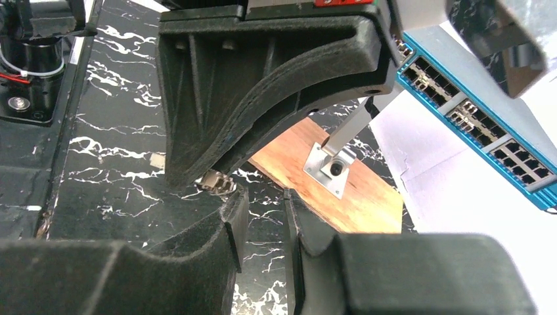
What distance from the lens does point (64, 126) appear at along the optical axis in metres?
0.37

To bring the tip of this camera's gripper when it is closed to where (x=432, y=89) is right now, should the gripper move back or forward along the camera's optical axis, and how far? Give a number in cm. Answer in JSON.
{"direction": "forward", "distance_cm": 16.3}

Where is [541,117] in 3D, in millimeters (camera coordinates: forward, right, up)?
(539, 503, 83)

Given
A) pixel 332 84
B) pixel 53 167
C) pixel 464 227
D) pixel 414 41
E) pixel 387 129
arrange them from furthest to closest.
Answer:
pixel 387 129 → pixel 464 227 → pixel 53 167 → pixel 414 41 → pixel 332 84

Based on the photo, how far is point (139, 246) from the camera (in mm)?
343

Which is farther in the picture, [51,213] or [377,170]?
[377,170]

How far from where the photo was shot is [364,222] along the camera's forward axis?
57.0 cm

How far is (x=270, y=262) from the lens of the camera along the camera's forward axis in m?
0.42

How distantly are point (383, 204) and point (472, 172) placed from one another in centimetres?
21.0

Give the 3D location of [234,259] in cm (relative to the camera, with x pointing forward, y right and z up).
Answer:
(11.5, -1.8, -4.0)

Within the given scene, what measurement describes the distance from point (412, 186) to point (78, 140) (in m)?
0.72

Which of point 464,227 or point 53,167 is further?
point 464,227

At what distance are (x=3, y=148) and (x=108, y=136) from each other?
10.8 centimetres

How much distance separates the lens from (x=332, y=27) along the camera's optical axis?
91mm

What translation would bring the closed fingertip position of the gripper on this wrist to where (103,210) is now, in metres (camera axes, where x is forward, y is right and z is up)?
(0.194, -0.205, -0.043)

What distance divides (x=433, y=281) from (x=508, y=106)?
0.44m

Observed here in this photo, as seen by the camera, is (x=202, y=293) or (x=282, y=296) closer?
(x=202, y=293)

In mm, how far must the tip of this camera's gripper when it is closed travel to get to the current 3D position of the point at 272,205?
343

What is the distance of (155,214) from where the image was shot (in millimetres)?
374

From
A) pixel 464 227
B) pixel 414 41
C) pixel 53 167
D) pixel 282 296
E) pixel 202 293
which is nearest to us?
pixel 202 293

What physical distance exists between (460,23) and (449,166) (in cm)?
68.2

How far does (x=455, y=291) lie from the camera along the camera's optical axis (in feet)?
0.10

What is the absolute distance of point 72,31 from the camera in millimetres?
338

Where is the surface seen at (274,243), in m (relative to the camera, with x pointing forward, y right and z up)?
(0.447, -0.008, -0.131)

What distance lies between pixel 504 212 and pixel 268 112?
636 mm

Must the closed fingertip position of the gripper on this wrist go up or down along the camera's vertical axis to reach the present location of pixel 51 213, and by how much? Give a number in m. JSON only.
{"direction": "down", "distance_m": 0.042}

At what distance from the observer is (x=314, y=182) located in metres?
0.56
